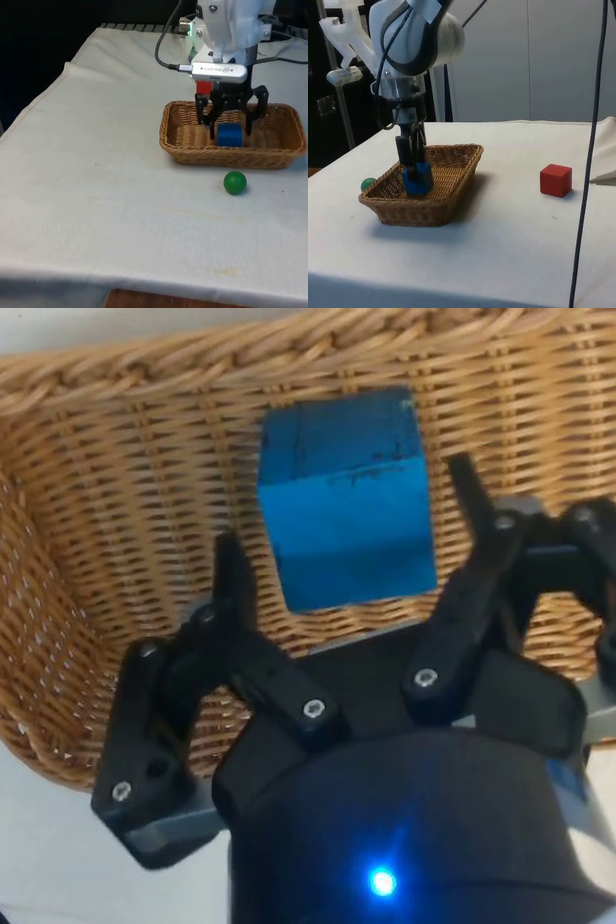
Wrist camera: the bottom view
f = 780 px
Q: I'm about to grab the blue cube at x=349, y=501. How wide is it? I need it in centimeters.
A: approx. 4.8 cm
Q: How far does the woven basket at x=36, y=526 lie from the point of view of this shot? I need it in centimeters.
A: approx. 30.7 cm
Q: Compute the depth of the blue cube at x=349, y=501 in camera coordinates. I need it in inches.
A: approx. 9.0 in
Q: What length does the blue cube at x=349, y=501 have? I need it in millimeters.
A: approx. 68 mm
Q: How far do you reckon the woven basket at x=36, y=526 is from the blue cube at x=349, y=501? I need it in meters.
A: approx. 0.138 m
